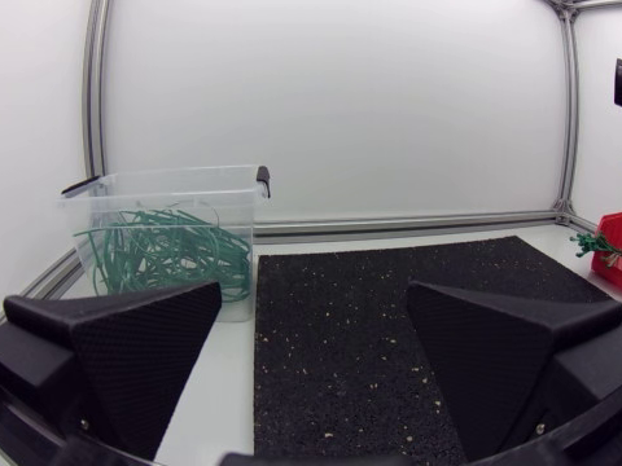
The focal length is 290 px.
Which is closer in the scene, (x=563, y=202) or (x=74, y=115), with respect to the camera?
(x=74, y=115)

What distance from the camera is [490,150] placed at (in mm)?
651

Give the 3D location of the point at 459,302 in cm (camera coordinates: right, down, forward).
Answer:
(4.0, 1.9, 7.1)

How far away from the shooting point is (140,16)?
432 millimetres

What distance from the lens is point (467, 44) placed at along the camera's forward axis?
541 millimetres

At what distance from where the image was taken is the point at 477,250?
538mm

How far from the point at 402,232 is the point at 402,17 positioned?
50.2 cm

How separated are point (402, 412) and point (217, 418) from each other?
6.53 inches

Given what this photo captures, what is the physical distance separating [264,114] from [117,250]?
397 mm

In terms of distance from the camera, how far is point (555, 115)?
63.5 cm

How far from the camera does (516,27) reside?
1.722ft

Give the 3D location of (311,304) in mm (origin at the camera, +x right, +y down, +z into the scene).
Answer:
(1, 97, 386)

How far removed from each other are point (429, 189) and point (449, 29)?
41.1 centimetres

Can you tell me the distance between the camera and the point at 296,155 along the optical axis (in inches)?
23.66

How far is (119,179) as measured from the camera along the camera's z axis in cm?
42.1

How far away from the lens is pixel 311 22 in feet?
1.632

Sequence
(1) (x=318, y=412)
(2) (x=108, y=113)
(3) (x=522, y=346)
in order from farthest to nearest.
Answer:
(2) (x=108, y=113)
(1) (x=318, y=412)
(3) (x=522, y=346)

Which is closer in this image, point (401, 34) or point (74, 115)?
point (74, 115)

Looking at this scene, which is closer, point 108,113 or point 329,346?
point 329,346

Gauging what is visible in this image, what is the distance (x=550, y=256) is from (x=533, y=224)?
28.2cm

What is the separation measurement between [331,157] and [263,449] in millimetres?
548

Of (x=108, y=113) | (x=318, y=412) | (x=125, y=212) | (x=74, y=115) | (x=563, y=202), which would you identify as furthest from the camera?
(x=563, y=202)

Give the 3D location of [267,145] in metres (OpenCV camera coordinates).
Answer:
(-0.091, -0.180, 0.585)
